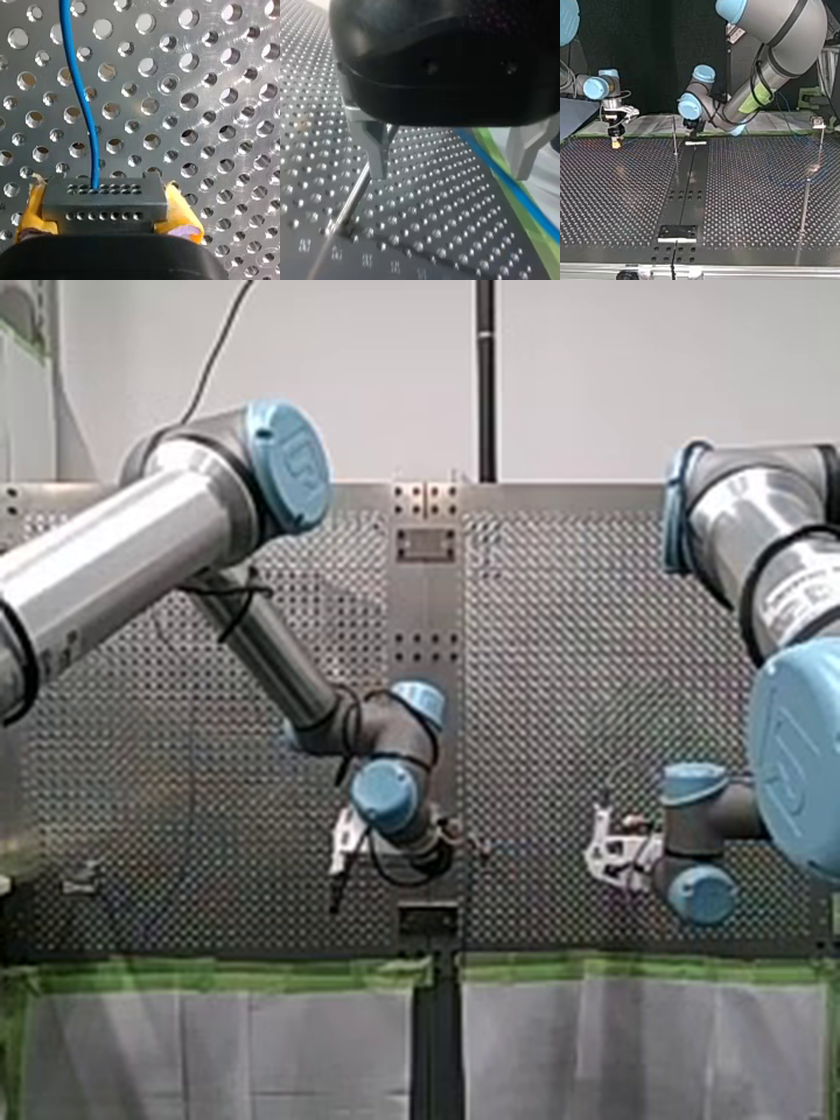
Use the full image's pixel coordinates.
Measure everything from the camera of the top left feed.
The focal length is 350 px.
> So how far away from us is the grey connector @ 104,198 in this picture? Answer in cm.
Looks like 11.5 centimetres.
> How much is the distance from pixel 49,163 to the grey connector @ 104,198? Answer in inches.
approx 3.2 inches
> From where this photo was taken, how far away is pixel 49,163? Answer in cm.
Approximately 18.8 centimetres.
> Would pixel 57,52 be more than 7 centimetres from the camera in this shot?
Yes
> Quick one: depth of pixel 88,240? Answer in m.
Estimated at 0.076 metres.
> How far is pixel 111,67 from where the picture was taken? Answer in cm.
Looks like 17.5 centimetres.
